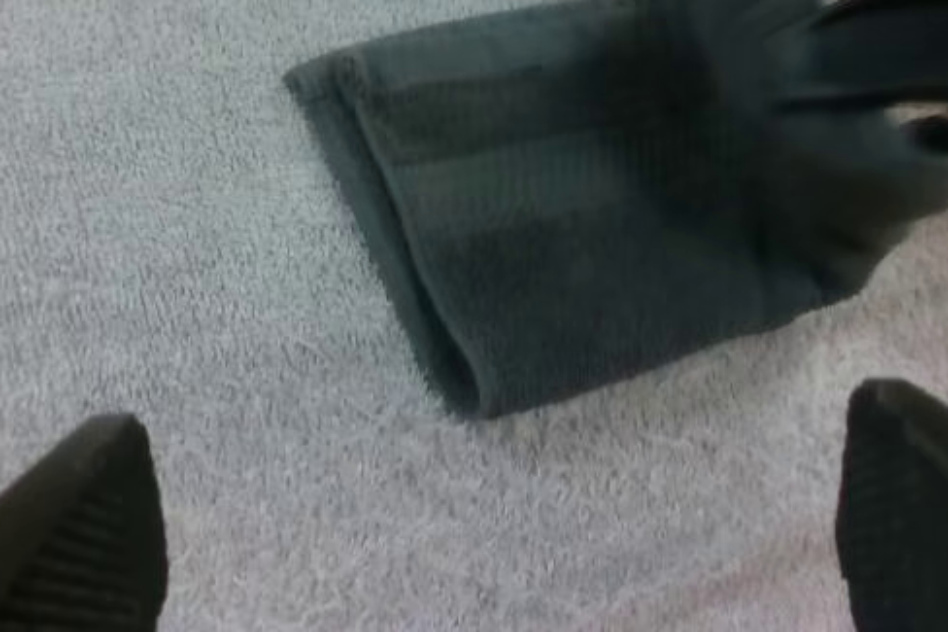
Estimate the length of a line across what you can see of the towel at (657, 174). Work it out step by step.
Actual size ≈ 13.6 cm
Edges: (578, 3), (731, 335)
Size in the image = √((731 − 578)² + (335 − 3)²) = 366 px
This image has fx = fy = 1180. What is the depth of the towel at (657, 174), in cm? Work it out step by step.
Depth = focal length × actual size / size in the image = 1180 × 13.6 / 366 = 43.8 cm
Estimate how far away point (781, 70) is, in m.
0.35
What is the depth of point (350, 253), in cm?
36.2
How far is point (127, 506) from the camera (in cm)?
9.2
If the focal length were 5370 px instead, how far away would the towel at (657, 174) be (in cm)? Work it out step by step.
Depth = focal length × actual size / size in the image = 5370 × 13.6 / 366 = 199.5 cm
